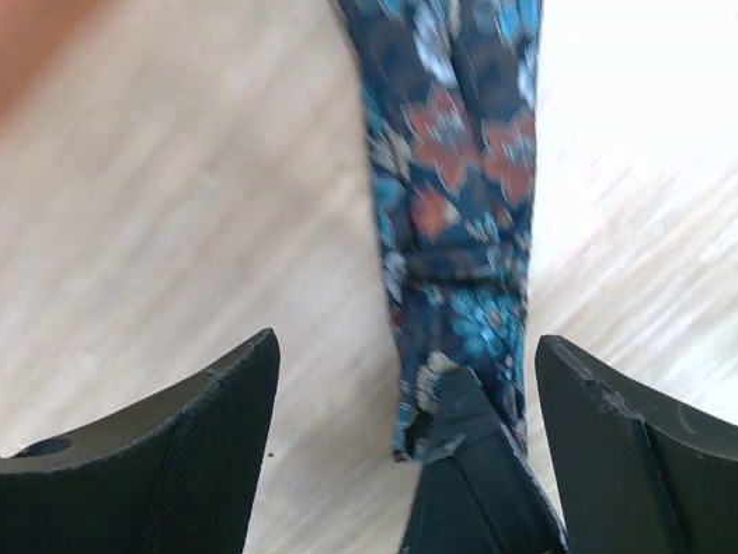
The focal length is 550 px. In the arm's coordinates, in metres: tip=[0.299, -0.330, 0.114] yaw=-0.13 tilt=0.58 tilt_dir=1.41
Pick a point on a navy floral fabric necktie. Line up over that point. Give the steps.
Navy floral fabric necktie: pixel (439, 4)
Spot straight below the gripper: (409, 254)
Offset right in the picture ~ 0.012 m
Offset up in the picture ~ 0.095 m
Picture right, in the arm's axes = (cos(yaw), sin(yaw)) = (cos(-0.13), sin(-0.13)) = (0.992, -0.130)
Picture up, in the arm's axes = (-sin(yaw), cos(yaw)) = (0.130, 0.992)
Move = offset right * picture right + offset up * picture up = 0.012 * (0.992, -0.130) + 0.095 * (0.130, 0.992) = (0.024, 0.093) m
New position = tip + move = (0.299, -0.330) + (0.024, 0.093) = (0.323, -0.237) m
Distance to move = sqrt(0.024**2 + 0.093**2) = 0.096 m
Lined up already (within 0.02 m)? 0.096 >= 0.02, so no
